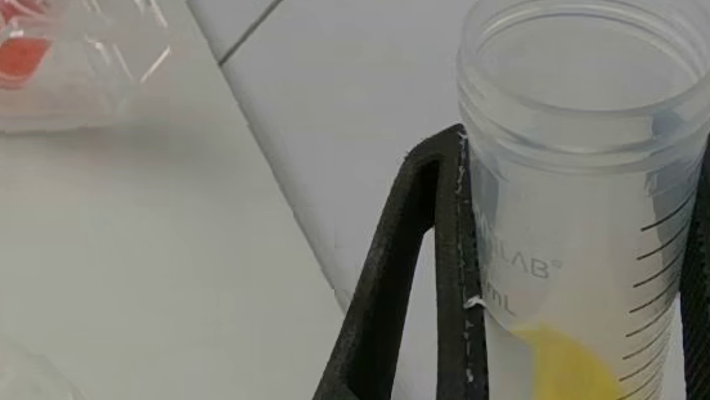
measured distance the point at (585, 201) to the point at (72, 369) (millimeters) ... 323
the point at (109, 107) z-depth (millimeters) ... 463
farther from viewpoint the point at (72, 369) vs the point at (277, 387) ... point at (277, 387)
more remote of the point at (49, 237) and the point at (585, 201) ... point at (49, 237)
the point at (49, 237) to the point at (202, 115) straight line (millimeters) ... 136
